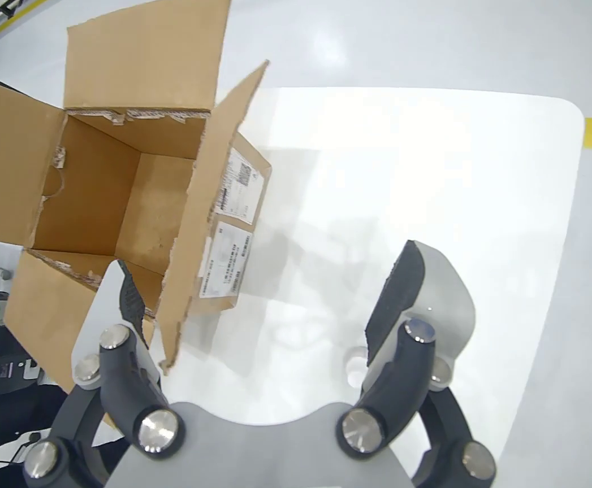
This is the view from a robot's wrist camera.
Relative to the camera, pixel 419,221 sits at a depth of 35.0 cm.
From where the picture was taken, pixel 175,146 is about 41.7 cm away.
The camera is separated from pixel 72,62 by 35.5 cm.
The distance from the camera to pixel 441,372 is 8.3 cm.
Of pixel 279,421 and pixel 416,264, the camera is farther from pixel 279,421.
Pixel 75,144 appears at a camera distance of 40.2 cm.
